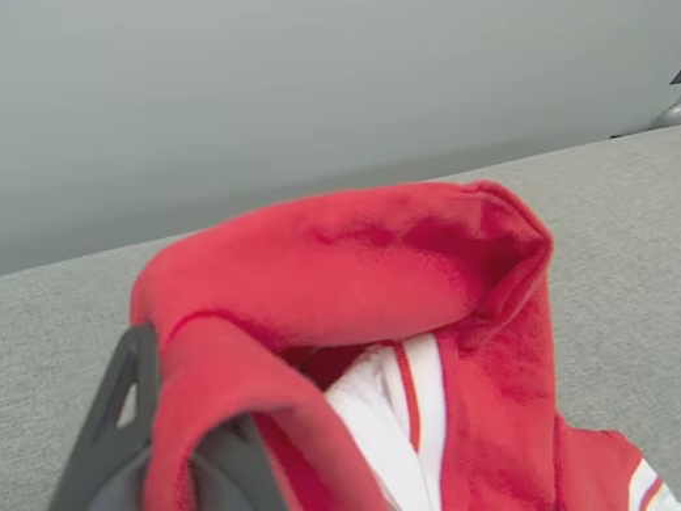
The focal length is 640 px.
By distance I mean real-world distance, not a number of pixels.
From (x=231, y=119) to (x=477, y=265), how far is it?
1.335 ft

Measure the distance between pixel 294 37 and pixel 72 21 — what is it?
182 millimetres

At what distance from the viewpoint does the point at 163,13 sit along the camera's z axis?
0.466m

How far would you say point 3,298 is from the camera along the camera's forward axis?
1.087 ft

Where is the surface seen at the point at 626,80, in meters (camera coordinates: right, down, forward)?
(0.287, -0.181, 0.791)

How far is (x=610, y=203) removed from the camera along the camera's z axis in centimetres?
54.8

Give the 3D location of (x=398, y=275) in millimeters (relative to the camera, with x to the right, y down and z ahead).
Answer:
(15, 6, 185)

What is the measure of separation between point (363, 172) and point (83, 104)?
0.318 m

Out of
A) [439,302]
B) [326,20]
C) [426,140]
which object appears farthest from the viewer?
[426,140]

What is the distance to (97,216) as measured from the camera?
588 millimetres

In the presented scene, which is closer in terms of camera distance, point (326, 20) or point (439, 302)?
point (439, 302)

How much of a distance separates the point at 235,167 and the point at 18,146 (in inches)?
8.21

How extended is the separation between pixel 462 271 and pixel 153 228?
482 mm

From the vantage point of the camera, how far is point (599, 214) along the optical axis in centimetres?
53.3

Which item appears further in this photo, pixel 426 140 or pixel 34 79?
pixel 426 140

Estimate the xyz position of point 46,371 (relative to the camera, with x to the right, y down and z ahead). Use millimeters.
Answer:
(-146, 59, 300)

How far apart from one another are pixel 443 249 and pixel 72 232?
0.484 m

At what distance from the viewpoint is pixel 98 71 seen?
1.554ft

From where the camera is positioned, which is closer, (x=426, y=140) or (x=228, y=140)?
(x=228, y=140)

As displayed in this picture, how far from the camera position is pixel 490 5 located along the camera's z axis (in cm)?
61.3

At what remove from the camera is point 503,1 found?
2.020 feet

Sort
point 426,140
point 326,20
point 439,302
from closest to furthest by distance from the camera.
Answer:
1. point 439,302
2. point 326,20
3. point 426,140

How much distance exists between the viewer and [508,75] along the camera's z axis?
696 millimetres
